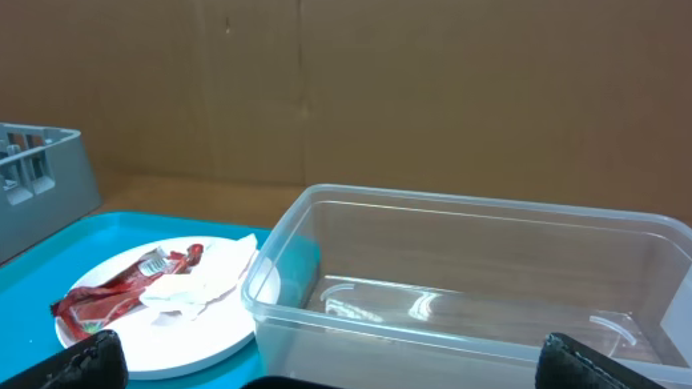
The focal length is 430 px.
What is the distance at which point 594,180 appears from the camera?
0.586m

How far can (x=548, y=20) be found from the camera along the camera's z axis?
51.4 centimetres

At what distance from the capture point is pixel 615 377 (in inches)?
2.86

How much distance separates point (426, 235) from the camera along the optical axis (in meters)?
0.406

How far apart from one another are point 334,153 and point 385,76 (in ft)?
0.431

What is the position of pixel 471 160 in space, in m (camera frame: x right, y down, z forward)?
(0.172, -0.047, 0.601)

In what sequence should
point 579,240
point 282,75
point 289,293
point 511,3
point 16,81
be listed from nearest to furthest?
1. point 289,293
2. point 579,240
3. point 511,3
4. point 282,75
5. point 16,81

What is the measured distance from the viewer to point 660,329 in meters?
0.353

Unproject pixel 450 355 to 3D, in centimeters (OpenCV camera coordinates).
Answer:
(5.8, 8.9, 24.1)

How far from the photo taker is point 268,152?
2.120ft

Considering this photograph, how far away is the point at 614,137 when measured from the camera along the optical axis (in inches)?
21.99

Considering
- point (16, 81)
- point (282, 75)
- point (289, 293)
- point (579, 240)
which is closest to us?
point (289, 293)

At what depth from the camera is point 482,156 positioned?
0.597m

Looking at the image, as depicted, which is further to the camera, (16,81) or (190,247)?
(16,81)

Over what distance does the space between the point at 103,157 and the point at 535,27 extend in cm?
66.9

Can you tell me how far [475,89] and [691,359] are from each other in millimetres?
360

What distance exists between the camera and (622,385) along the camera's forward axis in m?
0.070

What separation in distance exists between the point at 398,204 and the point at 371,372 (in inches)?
6.75

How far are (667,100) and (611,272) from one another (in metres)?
0.278

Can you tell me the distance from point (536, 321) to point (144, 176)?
1.958 ft

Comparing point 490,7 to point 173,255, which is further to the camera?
point 490,7

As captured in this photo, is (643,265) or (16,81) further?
(16,81)

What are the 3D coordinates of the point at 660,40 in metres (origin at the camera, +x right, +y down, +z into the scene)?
(0.360, -0.176, 0.505)
